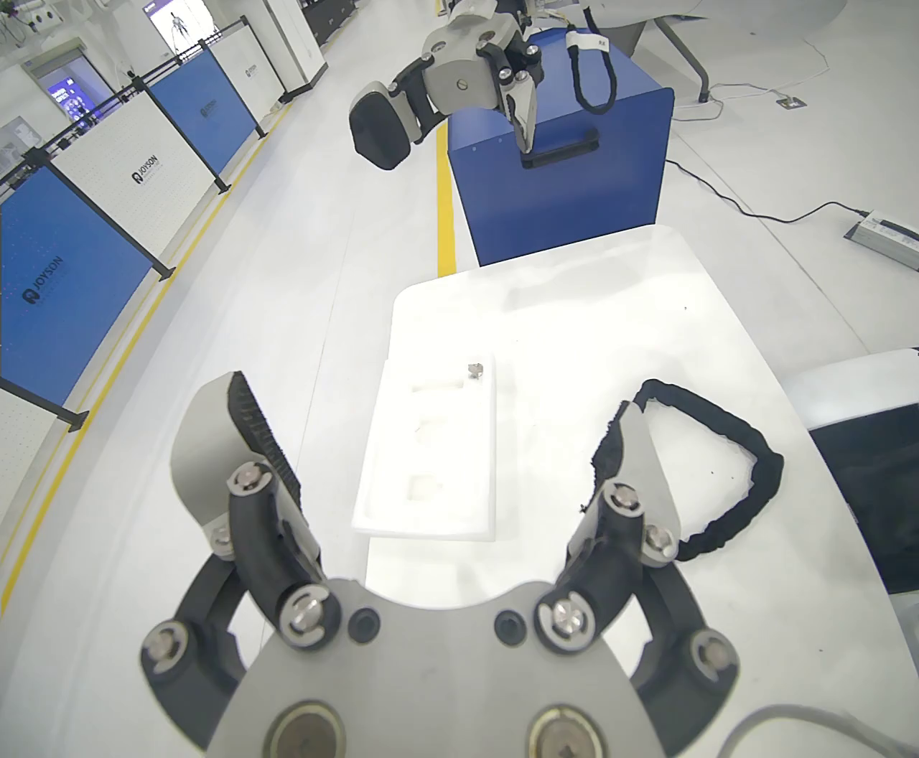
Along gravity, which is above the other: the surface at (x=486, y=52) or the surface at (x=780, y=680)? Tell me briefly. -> It's the surface at (x=486, y=52).
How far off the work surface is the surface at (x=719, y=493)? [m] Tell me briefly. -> It's 0.000 m up.
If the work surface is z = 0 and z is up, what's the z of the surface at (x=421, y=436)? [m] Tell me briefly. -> It's 0.033 m up.
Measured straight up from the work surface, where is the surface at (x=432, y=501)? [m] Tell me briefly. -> It's 0.041 m up.
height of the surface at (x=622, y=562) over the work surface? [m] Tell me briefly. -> It's 0.402 m up.
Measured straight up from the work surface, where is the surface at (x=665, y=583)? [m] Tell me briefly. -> It's 0.390 m up.
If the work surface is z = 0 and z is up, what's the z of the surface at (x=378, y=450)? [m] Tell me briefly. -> It's 0.033 m up.
